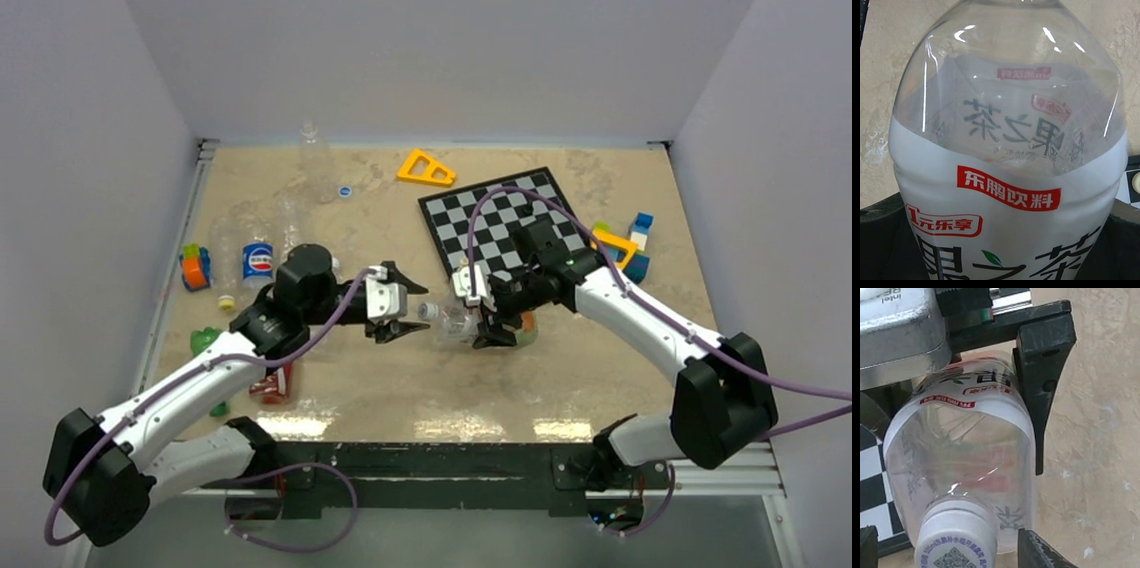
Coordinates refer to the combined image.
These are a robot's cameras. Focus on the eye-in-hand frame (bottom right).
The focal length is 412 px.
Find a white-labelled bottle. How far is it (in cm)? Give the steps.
Pixel: (962, 444)
Endpoints: (894, 499), (1035, 455)
Size in the image = sqrt((1035 - 894)^2 + (499 - 455)^2) = 148 px
Physical size: about 7.0 cm
Distance = focal length * physical size / size in the image = 412 * 7.0 / 148 = 19.5 cm
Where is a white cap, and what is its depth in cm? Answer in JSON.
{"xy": [955, 552], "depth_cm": 14.3}
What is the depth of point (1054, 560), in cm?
11.2
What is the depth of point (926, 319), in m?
0.111
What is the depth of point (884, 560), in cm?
39.3
